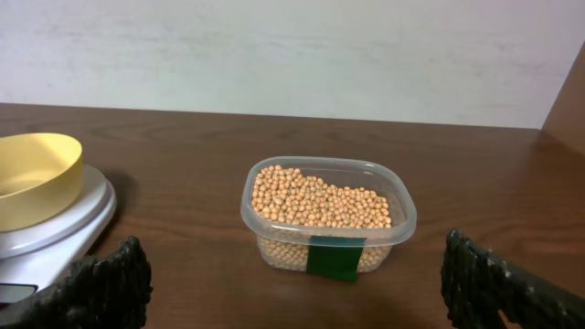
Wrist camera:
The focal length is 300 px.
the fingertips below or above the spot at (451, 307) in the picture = Above.
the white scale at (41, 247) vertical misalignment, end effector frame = Down by 10.9 cm.
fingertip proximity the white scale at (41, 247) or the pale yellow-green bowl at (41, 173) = The white scale.
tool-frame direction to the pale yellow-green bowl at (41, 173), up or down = Down.
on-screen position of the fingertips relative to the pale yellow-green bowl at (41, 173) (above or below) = Below.
